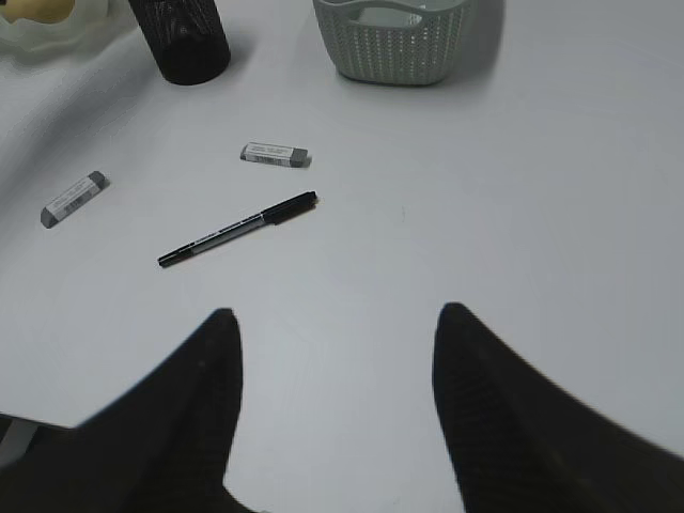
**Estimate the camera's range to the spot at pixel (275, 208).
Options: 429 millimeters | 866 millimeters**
429 millimeters

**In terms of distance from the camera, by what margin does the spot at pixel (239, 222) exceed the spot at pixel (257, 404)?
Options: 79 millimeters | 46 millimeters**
79 millimeters

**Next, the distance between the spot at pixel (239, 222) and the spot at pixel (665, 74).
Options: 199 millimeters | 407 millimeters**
407 millimeters

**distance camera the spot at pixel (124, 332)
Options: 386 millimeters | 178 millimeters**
386 millimeters

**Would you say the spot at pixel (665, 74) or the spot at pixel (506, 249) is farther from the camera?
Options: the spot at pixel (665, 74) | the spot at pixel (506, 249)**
the spot at pixel (665, 74)

